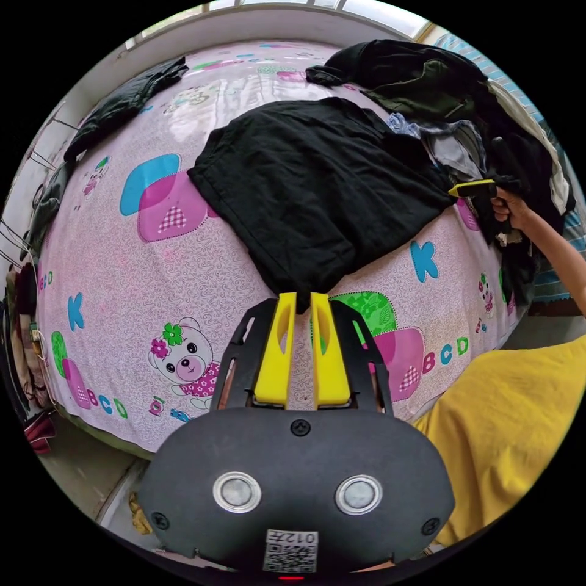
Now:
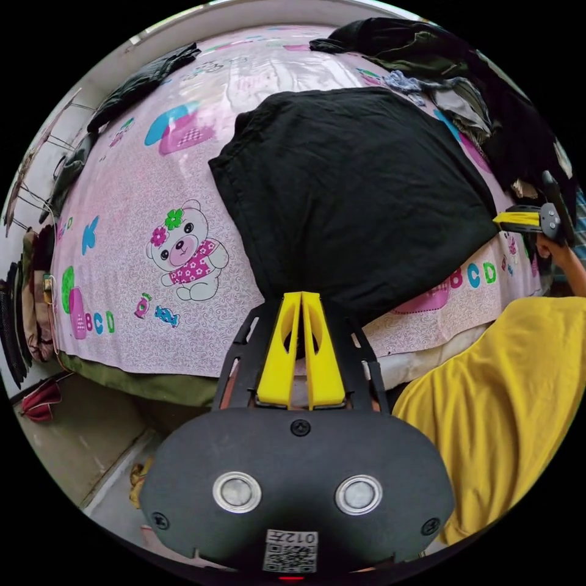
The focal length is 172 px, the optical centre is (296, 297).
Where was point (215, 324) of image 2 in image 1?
hidden
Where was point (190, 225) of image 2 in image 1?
[193, 345]
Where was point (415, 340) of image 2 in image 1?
hidden
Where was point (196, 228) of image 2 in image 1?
[200, 350]
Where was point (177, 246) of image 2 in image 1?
[183, 363]
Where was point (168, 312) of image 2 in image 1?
[184, 415]
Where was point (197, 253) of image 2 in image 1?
[206, 373]
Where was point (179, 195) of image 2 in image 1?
[173, 306]
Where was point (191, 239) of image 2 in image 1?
[197, 360]
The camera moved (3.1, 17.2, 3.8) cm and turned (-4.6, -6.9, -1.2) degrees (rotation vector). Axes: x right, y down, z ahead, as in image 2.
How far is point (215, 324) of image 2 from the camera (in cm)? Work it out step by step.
In image 1: hidden, so can't triangulate
Estimated depth ≈ 24.3 cm
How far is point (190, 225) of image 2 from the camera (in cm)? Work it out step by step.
In image 1: (193, 345)
Lens distortion: too large to triangulate
Estimated depth ≈ 23.7 cm
